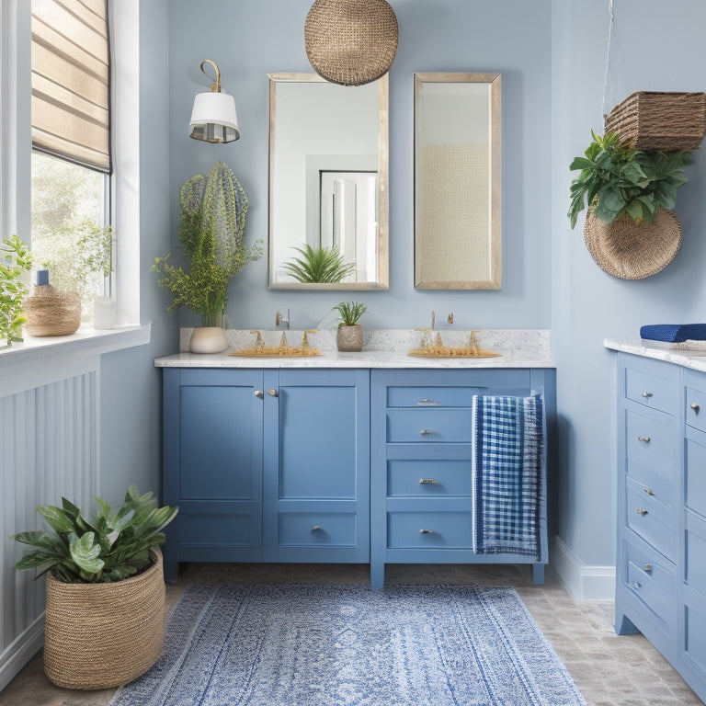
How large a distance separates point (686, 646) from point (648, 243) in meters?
1.40

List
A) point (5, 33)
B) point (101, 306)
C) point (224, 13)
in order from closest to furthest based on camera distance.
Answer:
point (5, 33) < point (101, 306) < point (224, 13)

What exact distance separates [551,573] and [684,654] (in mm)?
1047

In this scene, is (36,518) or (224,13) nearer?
(36,518)

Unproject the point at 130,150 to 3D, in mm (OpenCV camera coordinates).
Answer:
(-893, -815, 2729)

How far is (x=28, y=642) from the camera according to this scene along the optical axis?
2.03 m

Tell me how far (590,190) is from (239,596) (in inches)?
79.7

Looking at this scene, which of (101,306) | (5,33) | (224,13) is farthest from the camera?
(224,13)

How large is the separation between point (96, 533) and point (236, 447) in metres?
0.84

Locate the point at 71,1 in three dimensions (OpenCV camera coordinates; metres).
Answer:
(-1.00, -1.24, 2.40)

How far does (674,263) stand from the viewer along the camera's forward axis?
2.59 meters

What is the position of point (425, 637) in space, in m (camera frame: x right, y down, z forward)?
(0.25, 0.97, 2.31)

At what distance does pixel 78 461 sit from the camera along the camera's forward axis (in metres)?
2.22

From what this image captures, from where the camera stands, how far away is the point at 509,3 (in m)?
3.14

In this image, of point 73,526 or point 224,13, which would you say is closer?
point 73,526

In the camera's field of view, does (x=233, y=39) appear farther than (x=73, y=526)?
Yes

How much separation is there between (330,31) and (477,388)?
1.64 meters

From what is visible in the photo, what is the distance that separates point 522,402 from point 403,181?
3.96ft

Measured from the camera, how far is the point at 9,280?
190 cm

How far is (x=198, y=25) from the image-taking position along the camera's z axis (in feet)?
10.3

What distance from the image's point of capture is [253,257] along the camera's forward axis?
3.15 meters

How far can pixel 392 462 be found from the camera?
2734 mm

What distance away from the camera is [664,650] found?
1990 mm
